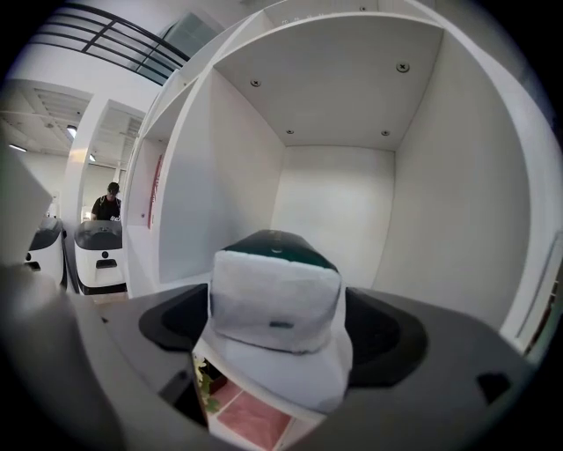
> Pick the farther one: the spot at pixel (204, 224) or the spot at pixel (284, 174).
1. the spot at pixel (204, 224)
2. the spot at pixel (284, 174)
2. the spot at pixel (284, 174)
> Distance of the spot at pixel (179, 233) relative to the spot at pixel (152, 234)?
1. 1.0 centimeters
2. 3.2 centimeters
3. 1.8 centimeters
2. 3.2 centimeters
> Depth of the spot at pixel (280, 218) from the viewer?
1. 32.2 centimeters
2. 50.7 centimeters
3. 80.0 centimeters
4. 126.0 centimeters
1. 32.2 centimeters
